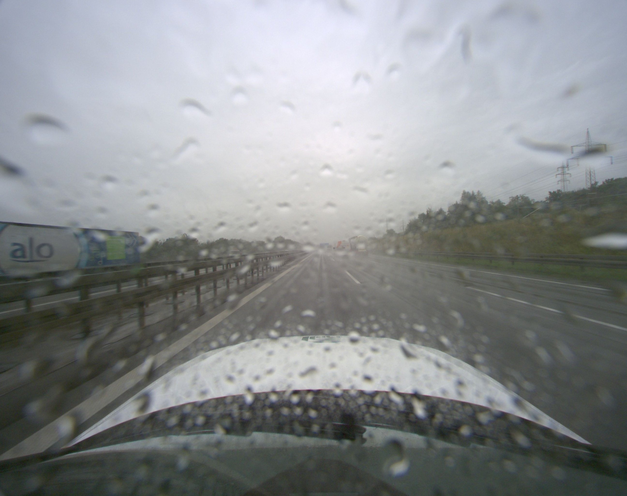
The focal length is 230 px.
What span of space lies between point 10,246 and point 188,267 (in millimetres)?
14818

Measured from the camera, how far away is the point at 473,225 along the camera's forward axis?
32136 mm

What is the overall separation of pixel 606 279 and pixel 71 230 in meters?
30.9

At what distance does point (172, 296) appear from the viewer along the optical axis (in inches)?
279

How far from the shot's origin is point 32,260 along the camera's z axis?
14.5 metres

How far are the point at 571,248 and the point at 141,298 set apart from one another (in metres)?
22.2

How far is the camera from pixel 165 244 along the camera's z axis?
4725 cm

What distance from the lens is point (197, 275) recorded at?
7.62m

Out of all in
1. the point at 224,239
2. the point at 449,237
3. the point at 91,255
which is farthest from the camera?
the point at 224,239

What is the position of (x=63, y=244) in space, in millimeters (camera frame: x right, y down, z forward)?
(-17761, -124, 16406)

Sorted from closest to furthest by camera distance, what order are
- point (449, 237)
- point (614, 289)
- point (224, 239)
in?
point (614, 289) < point (449, 237) < point (224, 239)

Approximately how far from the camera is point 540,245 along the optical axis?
17658mm

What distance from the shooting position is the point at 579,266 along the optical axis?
13317mm

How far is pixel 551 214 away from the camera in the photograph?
68.1 ft

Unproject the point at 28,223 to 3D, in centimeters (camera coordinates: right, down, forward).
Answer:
(-1757, -138, 1424)

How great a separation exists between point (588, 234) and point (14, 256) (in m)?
35.3

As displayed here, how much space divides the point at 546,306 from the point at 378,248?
37.6 meters

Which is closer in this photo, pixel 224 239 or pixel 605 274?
pixel 605 274

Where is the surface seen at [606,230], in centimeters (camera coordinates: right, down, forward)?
(1801, -99, 1463)

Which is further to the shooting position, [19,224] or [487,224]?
[487,224]

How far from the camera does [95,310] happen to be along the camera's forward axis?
4.13m

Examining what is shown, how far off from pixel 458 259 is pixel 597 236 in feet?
26.7

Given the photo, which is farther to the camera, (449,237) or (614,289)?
(449,237)
